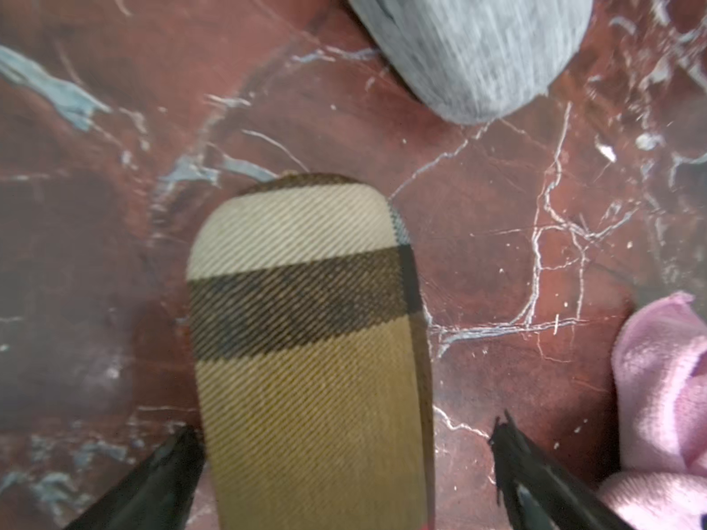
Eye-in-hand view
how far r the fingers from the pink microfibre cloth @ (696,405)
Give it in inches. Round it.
Approximately 6 inches.
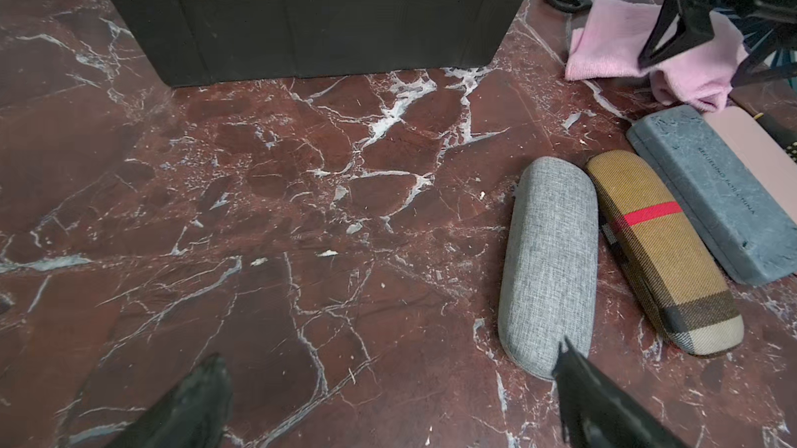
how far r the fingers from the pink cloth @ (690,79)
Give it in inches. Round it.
Approximately 17 inches.
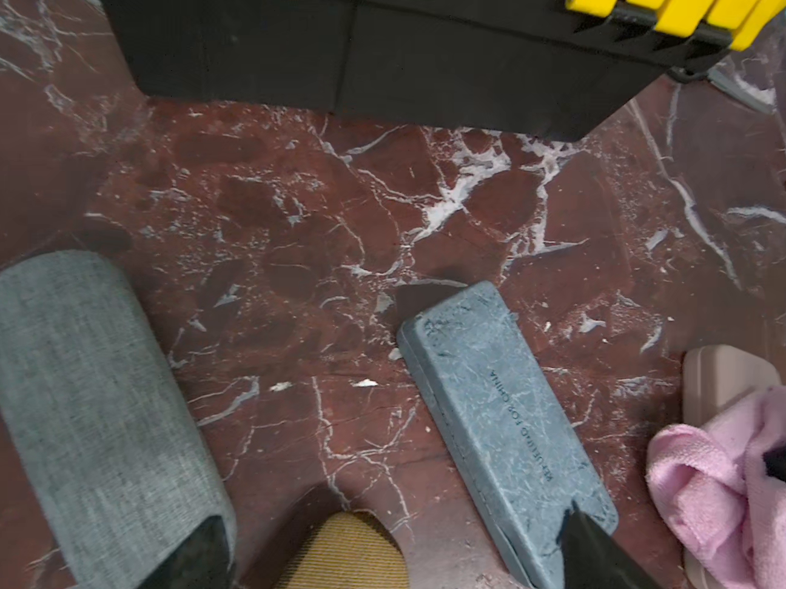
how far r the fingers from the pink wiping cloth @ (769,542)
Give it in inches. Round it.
Approximately 11 inches.
